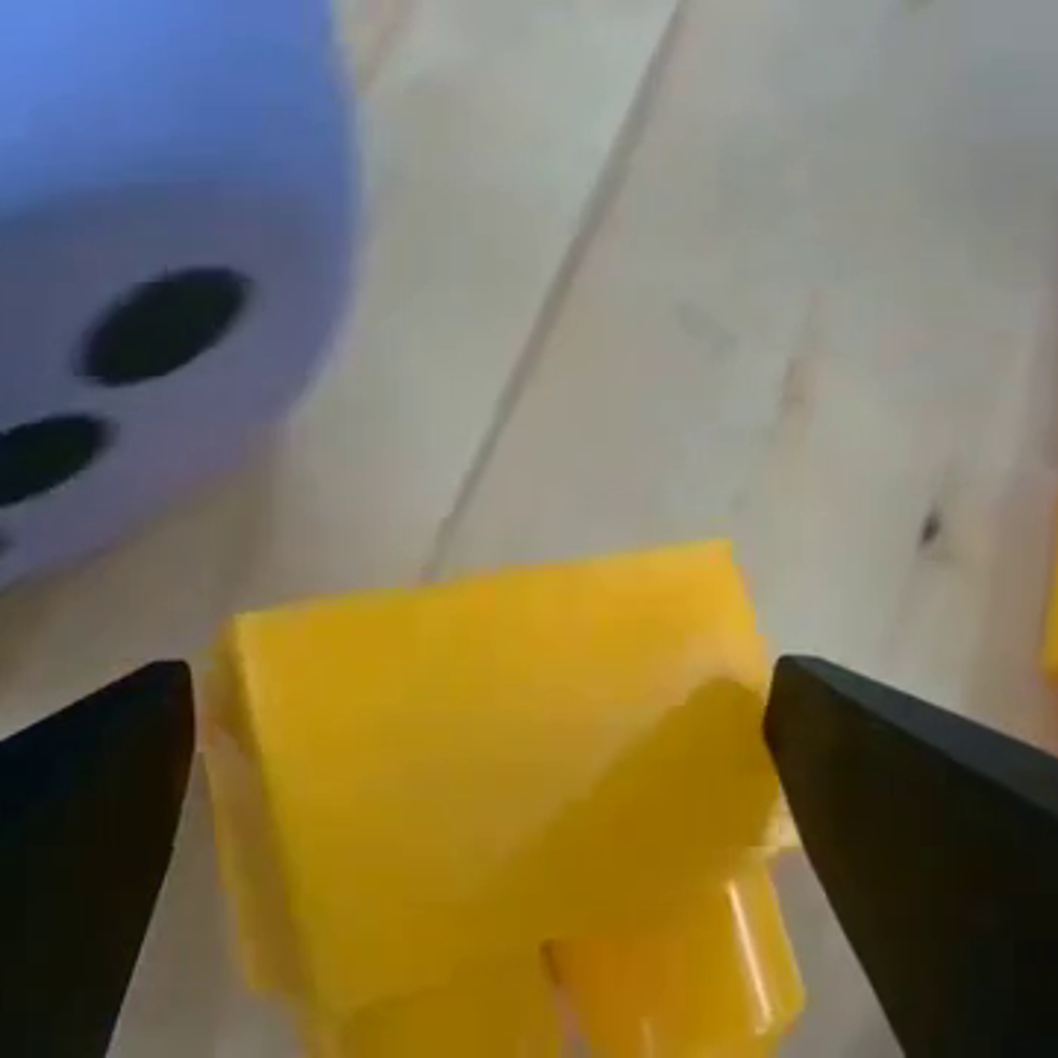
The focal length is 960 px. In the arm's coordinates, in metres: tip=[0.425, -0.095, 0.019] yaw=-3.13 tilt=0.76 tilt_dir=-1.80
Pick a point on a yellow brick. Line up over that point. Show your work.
Yellow brick: pixel (492, 780)
Spot straight below the gripper: (496, 703)
Gap right in the picture: about -0.003 m
Gap up in the picture: about -0.010 m
Picture right, in the arm's axes = (cos(yaw), sin(yaw)) = (cos(-3.13), sin(-3.13)) = (-1.000, -0.012)
Picture up, in the arm's axes = (-sin(yaw), cos(yaw)) = (0.012, -1.000)
Move = gap right * picture right + gap up * picture up = -0.003 * (-1.000, -0.012) + (-0.010) * (0.012, -1.000) = (0.003, 0.010) m
New position = tip + move = (0.425, -0.095) + (0.003, 0.010) = (0.428, -0.085) m
Length of the move = sqrt(0.003^2 + 0.010^2) = 0.010 m
Lined up to begin with (within 0.02 m)? 0.010 < 0.02, so yes
